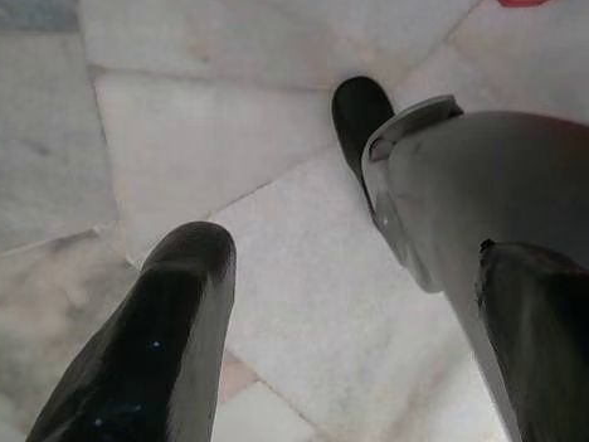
<question>Of pixel [117, 1] and pixel [456, 392], is the latter farther from the camera?</question>
<answer>yes</answer>
<question>Pixel [79, 59] to pixel [117, 1], how far?</question>
<answer>8.3 cm</answer>
<question>Is pixel [210, 15] nearer than 110 cm to the camera or not?</question>
<answer>yes</answer>
<question>Estimate how far from the lens pixel [205, 147] is.</question>
<answer>62.7 cm</answer>
<question>Along the viewing direction, how far away is pixel [314, 102]?</question>
<answer>60.7 cm</answer>
